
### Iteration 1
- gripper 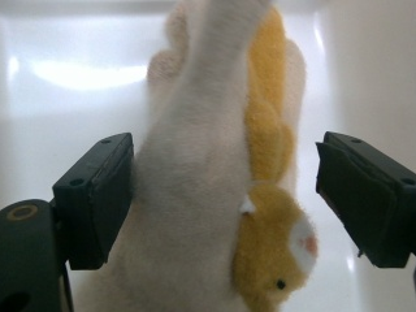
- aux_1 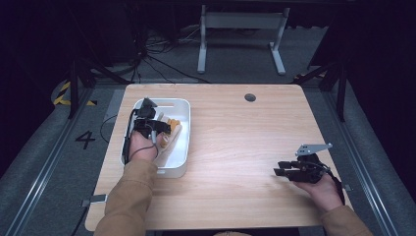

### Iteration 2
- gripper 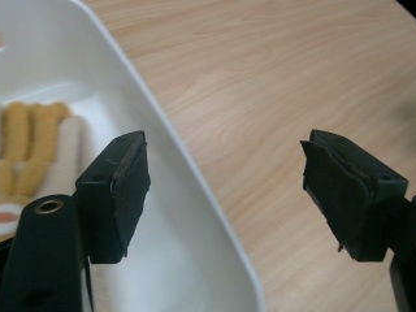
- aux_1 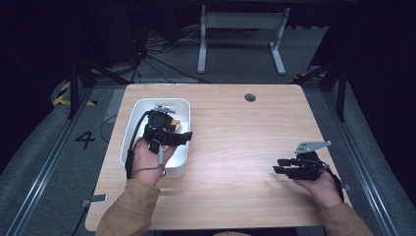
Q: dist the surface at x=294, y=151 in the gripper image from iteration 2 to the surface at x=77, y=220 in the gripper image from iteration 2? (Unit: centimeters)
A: 26.8
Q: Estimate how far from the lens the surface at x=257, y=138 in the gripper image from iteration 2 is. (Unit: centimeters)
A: 30.1
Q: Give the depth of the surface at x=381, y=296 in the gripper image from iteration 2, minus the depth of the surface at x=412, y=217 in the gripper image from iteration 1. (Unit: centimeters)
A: 18.5
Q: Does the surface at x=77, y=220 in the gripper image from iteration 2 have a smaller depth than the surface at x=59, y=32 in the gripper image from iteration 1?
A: yes
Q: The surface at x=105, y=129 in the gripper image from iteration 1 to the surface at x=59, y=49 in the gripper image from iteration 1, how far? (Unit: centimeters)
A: 5.7
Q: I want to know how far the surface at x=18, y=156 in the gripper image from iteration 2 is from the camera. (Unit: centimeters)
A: 21.6
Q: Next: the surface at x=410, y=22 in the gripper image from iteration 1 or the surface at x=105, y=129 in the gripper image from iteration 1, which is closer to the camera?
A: surface at x=105, y=129 in the gripper image from iteration 1
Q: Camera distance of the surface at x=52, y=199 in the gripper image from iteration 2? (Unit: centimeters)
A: 7.4
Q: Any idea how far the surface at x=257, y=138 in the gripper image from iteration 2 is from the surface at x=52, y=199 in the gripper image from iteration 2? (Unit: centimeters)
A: 24.7
